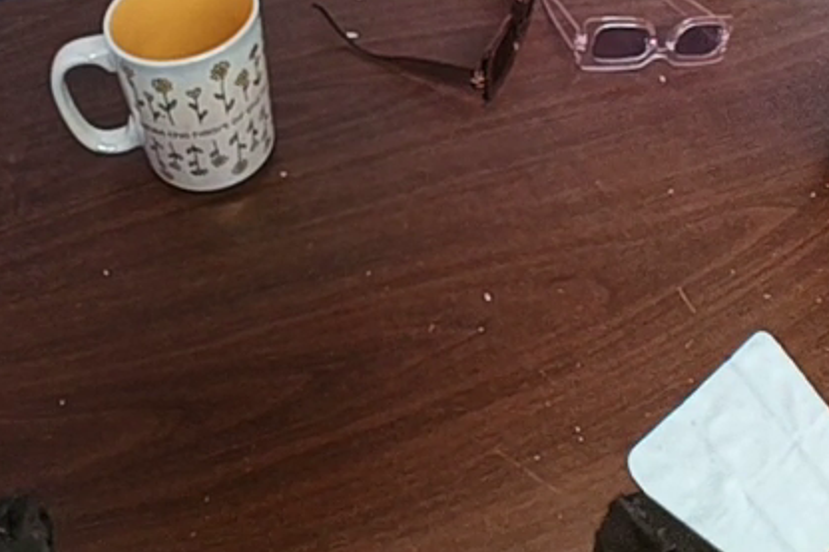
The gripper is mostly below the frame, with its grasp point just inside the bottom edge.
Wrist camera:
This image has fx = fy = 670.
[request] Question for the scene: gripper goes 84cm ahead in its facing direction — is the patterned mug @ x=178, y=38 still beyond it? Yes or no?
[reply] No
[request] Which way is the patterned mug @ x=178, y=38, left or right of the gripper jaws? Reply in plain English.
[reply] Compared with the jaws, the patterned mug @ x=178, y=38 is off to the left.
